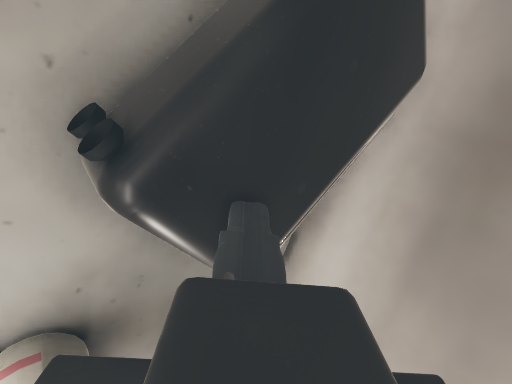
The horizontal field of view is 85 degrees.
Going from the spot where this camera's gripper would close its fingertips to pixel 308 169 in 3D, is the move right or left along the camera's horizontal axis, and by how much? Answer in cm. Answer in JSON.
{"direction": "right", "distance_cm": 4.2}

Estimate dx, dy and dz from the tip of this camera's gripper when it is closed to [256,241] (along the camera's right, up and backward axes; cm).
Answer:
(0.5, -0.8, 4.4)

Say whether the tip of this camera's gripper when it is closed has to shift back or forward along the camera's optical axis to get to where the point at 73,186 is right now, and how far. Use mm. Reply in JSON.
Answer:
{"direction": "forward", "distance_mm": 27}

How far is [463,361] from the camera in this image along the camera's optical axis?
0.245 m

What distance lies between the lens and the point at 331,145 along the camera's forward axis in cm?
20.5

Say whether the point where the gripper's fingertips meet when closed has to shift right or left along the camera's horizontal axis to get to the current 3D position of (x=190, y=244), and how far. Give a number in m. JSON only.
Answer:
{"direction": "left", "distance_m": 0.034}

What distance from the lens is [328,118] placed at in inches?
7.46

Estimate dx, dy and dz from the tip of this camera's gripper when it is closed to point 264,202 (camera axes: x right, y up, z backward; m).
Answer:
(0.010, 0.007, -0.019)

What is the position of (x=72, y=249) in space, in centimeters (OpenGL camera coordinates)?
(-13.8, -4.3, -21.0)

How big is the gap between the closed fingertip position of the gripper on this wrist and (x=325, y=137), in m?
0.080

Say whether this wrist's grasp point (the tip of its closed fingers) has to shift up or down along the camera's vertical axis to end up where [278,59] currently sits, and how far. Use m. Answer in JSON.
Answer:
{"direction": "up", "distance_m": 0.083}

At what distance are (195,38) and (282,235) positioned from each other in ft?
0.482

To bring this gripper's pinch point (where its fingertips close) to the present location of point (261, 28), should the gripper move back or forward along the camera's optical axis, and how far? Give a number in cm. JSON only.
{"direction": "back", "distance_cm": 2.6}

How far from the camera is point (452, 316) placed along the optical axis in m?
0.256

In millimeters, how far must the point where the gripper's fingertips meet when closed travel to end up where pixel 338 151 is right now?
93

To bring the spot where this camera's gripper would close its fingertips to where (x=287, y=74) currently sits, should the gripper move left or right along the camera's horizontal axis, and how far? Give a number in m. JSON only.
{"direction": "right", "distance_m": 0.022}

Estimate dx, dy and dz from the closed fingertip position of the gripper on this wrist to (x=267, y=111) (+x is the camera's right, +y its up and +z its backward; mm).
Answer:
(11, 58, 13)

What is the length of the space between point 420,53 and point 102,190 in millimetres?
250

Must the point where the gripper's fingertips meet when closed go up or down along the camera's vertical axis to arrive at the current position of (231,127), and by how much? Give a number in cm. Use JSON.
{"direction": "up", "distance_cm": 4.7}

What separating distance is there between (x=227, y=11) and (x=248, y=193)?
4.39 inches
